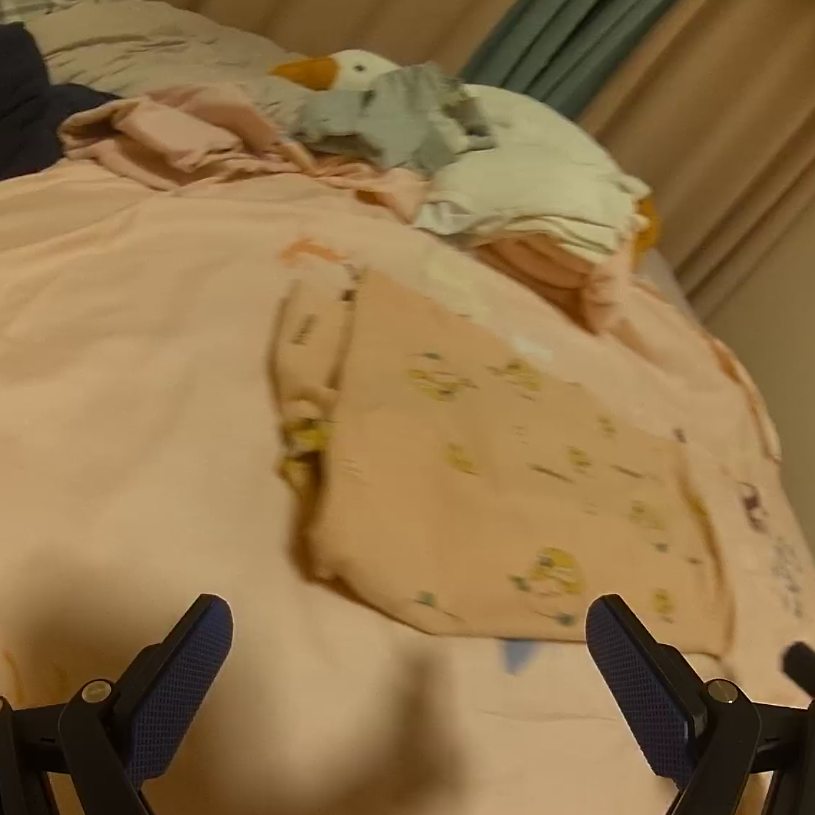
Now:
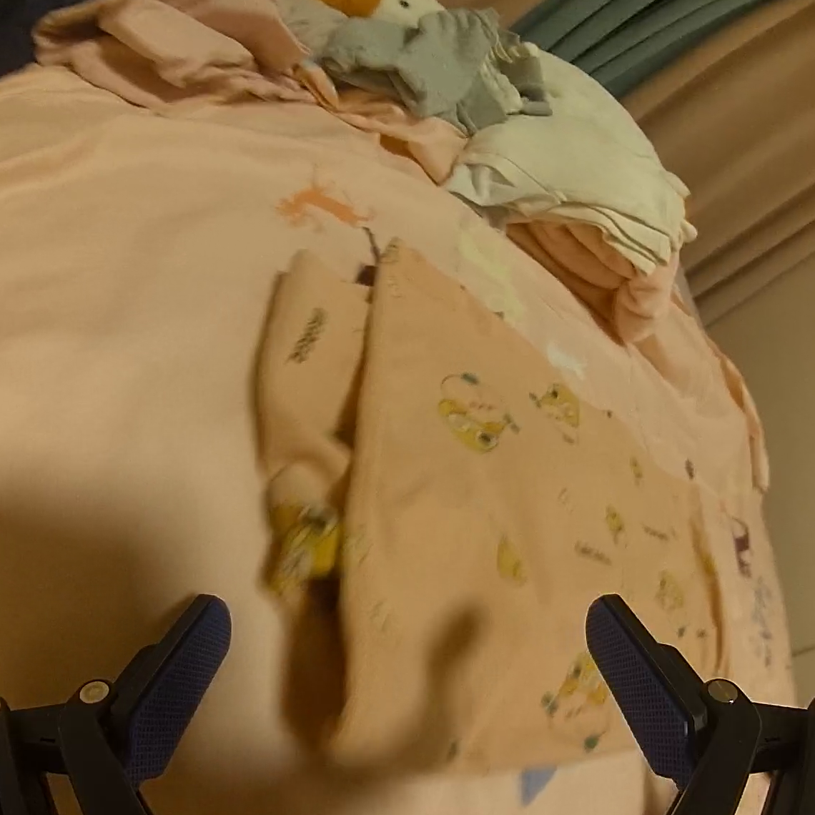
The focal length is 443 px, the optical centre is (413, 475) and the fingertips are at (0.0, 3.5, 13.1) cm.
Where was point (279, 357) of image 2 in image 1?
[286, 343]
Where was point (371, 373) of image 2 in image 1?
[350, 351]
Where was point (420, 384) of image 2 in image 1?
[387, 357]
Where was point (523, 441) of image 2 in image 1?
[481, 395]
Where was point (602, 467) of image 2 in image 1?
[565, 419]
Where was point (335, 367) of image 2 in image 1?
[325, 349]
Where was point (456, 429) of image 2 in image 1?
[419, 386]
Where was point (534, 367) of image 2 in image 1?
[494, 350]
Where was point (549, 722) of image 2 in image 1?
[521, 595]
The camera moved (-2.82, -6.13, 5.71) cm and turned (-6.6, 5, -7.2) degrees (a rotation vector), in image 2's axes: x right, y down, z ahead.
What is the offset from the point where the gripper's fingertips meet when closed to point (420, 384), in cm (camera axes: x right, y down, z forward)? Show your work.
In image 1: (387, 357)
Lens distortion: small
Without the rotation = (387, 357) rotated by (6.6, -5, 7.2) degrees = (365, 294)
Shift in y = 294 - 384 = -90 px
Pixels from centre = 294 - 475 = -181 px
Depth = (focal length * move down - pixels from centre * move ahead) / shift = (443 * (-6.13) - (-181) * 5.71) / (-90) = (-2715.59 - (-1033.51)) / (-90) = -1682.08 / (-90) = 18.7 cm
Right of the camera = (x - centre x) * depth / focal length = (420 - 413) * 18.7 / 443 = 0.3 cm
Down from the camera = (y - centre y) * depth / focal length = (384 - 475) * 18.7 / 443 = -3.8 cm
From the fingertips = (right, down, depth) - fingertips = (0.3, -3.8, 18.7) - (0.0, 3.5, 13.1) = (0.3, -7.3, 5.6) cm
Between the fingers? no
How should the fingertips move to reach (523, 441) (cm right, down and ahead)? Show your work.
In image 1: (481, 395)
Lens distortion: small
Without the rotation = (481, 395) rotated by (6.6, -5, 7.2) degrees = (456, 349)
Shift in y = 349 - 441 = -92 px
Pixels from centre = 349 - 475 = -126 px
Depth = (focal length * move down - pixels from centre * move ahead) / shift = (443 * (-6.13) - (-126) * 5.71) / (-92) = (-2715.59 - (-719.46)) / (-92) = -1996.13 / (-92) = 21.7 cm
Right of the camera = (x - centre x) * depth / focal length = (523 - 413) * 21.7 / 443 = 5.4 cm
Down from the camera = (y - centre y) * depth / focal length = (441 - 475) * 21.7 / 443 = -1.7 cm
From the fingertips = (right, down, depth) - fingertips = (5.4, -1.7, 21.7) - (0.0, 3.5, 13.1) = (5.4, -5.2, 8.6) cm
Between the fingers? no
